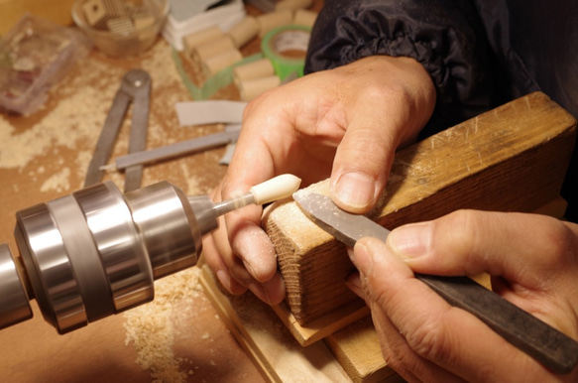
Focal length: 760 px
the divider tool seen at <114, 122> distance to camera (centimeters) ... 60.1
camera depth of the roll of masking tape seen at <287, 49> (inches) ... 26.5
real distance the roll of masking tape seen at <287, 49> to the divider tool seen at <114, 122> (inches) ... 6.7
